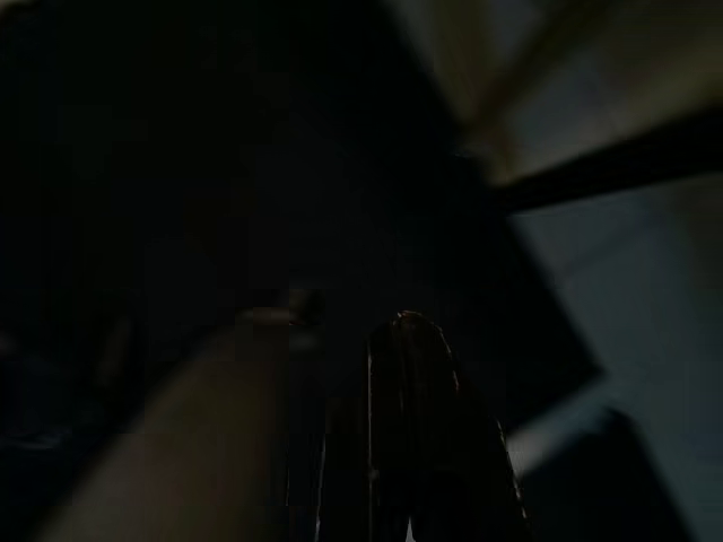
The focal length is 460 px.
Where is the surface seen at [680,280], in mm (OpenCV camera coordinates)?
(533, 25, 762)

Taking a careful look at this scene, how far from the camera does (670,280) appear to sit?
0.761 metres

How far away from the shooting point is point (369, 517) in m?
0.061

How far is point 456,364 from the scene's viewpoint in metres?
0.084

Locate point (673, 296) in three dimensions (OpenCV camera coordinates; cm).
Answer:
(52.0, 5.2, 75.9)

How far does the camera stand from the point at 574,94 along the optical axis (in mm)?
775

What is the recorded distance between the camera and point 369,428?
72mm

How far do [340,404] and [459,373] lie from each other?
0.022 meters

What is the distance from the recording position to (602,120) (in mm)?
773

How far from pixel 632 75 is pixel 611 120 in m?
0.094

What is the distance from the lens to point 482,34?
2.545ft

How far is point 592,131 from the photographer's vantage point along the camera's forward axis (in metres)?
0.768

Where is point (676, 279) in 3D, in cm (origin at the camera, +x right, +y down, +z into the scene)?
(52.5, 2.3, 76.2)

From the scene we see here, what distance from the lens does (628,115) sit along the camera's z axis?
30.67 inches
